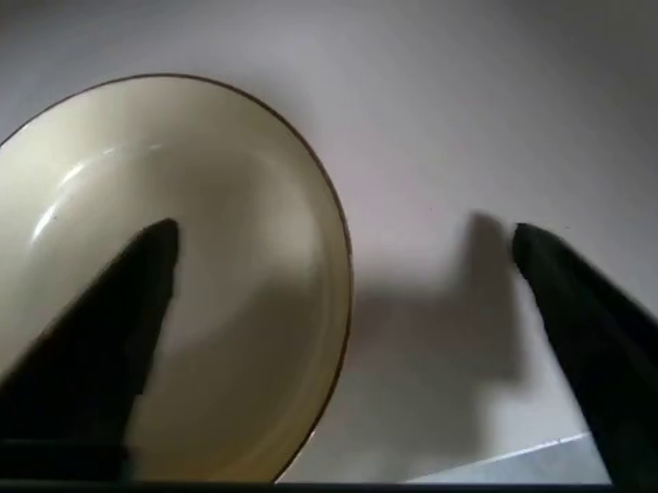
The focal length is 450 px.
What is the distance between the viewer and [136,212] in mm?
185

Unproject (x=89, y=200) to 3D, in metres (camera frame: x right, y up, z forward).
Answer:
(-0.105, 0.020, 0.192)

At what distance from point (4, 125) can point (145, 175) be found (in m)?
0.100

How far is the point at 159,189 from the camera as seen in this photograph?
18.4cm

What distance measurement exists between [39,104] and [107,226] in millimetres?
87

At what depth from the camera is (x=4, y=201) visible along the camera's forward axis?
7.44 inches

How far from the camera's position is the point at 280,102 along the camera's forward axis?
0.181 meters

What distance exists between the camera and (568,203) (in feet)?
0.487

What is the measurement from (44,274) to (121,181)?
2.04 inches

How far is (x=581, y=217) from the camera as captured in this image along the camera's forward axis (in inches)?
5.77

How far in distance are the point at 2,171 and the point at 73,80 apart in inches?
2.36

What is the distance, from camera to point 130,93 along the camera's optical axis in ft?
0.598

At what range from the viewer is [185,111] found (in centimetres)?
17.9

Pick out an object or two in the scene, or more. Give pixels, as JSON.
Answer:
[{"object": "dish", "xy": [222, 247]}, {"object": "bare shelf", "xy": [455, 151]}]

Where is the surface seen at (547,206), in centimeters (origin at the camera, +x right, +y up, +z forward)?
(7.2, 1.3, 14.9)
